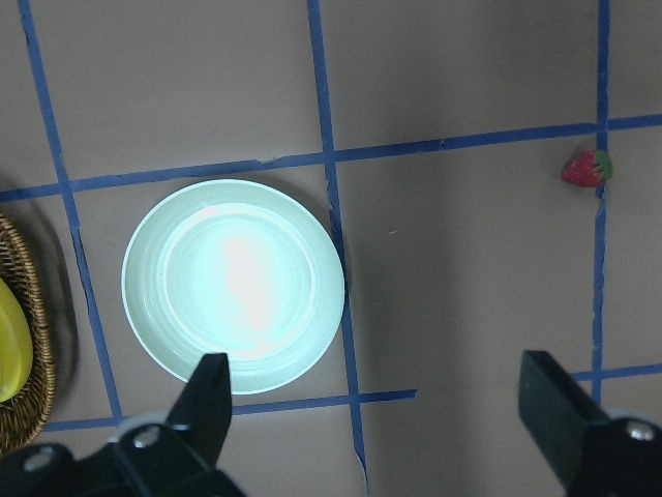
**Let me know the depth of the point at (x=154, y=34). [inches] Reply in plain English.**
From the viewpoint of this photo, the point at (x=154, y=34) is 15.9 inches away.

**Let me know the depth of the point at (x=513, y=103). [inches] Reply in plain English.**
From the viewpoint of this photo, the point at (x=513, y=103) is 16.3 inches away.

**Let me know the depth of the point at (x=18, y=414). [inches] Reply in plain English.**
From the viewpoint of this photo, the point at (x=18, y=414) is 18.2 inches away.

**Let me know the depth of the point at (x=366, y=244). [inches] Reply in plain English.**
From the viewpoint of this photo, the point at (x=366, y=244) is 17.5 inches away.

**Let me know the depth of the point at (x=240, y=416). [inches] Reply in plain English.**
From the viewpoint of this photo, the point at (x=240, y=416) is 19.0 inches away.

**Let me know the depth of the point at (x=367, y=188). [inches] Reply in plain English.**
From the viewpoint of this photo, the point at (x=367, y=188) is 17.0 inches away.

